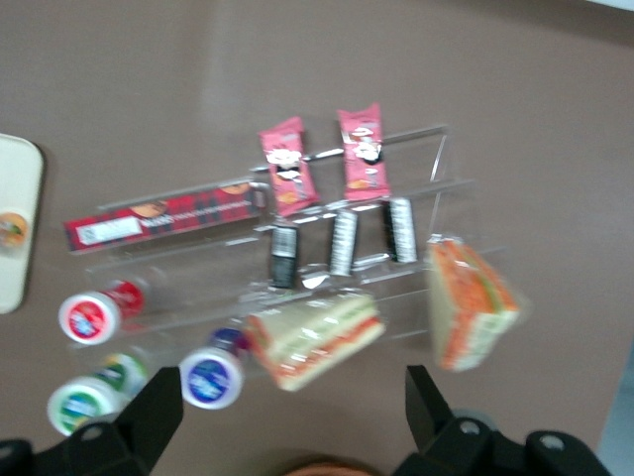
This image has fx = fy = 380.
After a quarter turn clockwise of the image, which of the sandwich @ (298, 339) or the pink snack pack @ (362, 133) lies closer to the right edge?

The pink snack pack

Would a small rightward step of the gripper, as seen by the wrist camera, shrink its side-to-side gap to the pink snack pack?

Yes

